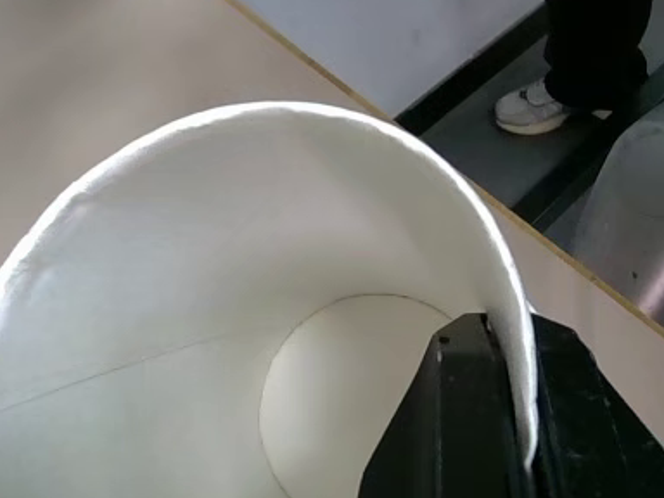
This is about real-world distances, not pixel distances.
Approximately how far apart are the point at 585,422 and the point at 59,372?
0.069 m

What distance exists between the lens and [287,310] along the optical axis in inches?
5.29

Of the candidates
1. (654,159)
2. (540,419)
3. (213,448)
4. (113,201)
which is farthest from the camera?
(654,159)

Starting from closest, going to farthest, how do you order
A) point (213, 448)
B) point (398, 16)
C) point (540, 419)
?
1. point (540, 419)
2. point (213, 448)
3. point (398, 16)

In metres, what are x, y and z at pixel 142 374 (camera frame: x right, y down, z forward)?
(-0.030, 0.020, 0.113)

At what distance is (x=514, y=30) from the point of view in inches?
44.13

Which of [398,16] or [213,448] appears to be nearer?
[213,448]

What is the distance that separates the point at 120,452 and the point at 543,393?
6.8 centimetres

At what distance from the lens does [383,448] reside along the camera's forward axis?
68mm

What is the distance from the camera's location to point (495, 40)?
3.644 feet

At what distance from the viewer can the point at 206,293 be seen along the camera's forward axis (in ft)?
0.385

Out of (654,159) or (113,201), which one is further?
(654,159)

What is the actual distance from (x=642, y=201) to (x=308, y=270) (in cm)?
32.4

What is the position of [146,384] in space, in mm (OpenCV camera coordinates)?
(-30, 22, 114)

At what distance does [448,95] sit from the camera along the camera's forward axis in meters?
1.126

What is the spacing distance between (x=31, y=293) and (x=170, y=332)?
3.1 cm

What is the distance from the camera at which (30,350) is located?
0.090 m

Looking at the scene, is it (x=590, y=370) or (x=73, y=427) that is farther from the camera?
(x=73, y=427)

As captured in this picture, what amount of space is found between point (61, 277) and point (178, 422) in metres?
0.042

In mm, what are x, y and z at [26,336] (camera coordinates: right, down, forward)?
(-38, 11, 89)

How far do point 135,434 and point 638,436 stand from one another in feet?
0.256

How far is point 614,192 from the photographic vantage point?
0.405 m

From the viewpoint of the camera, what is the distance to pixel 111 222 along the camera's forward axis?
3.51 inches
